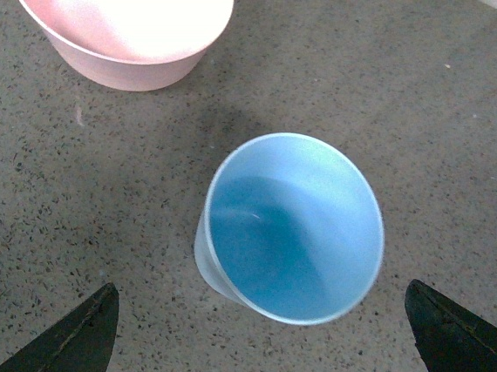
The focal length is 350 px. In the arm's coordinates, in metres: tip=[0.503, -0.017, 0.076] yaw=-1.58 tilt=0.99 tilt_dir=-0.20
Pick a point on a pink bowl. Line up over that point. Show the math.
Pink bowl: at (153, 73)
Where the gripper would land: (234, 305)
Gap right in the picture ≈ -0.040 m
Gap up in the picture ≈ 0.129 m
Picture right, in the arm's axes = (cos(yaw), sin(yaw)) = (cos(-1.58), sin(-1.58)) = (-0.009, -1.000)
Picture up, in the arm's axes = (-sin(yaw), cos(yaw)) = (1.000, -0.009)
Move = gap right × picture right + gap up × picture up = -0.040 × (-0.009, -1.000) + 0.129 × (1.000, -0.009) = (0.129, 0.039) m
Goal = tip + move = (0.503, -0.017) + (0.129, 0.039) = (0.632, 0.022) m
Length of the move = √(0.129² + 0.039²) = 0.135 m
Lined up to begin with (within 0.02 m)? 0.135 ≥ 0.02, so no
